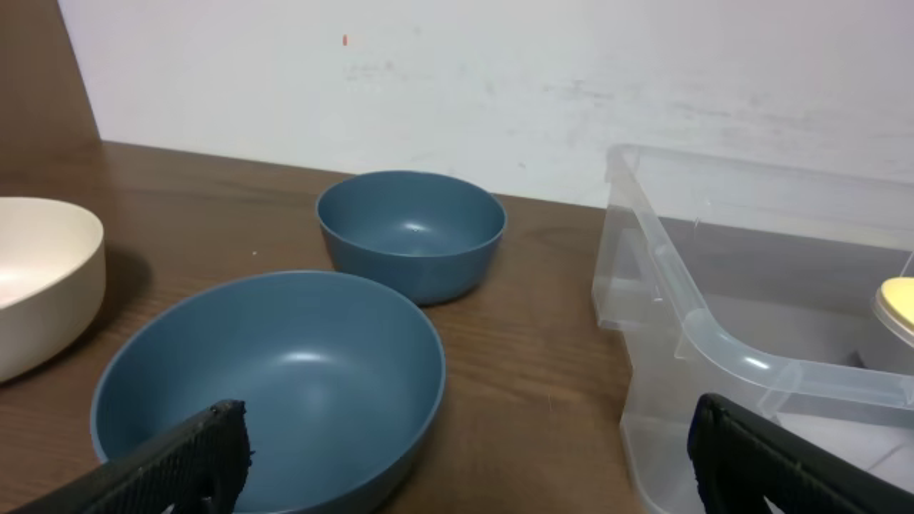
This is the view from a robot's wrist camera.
Operator: Consider the white bowl at (52, 249). Is the container at (753, 250) to its right or its left in the image?
Robot: Right
Operator: Does the gripper overshoot the white bowl at (52, 249) with its fingertips when it advances 540 mm in its pointing direction? (yes/no)
Robot: Yes
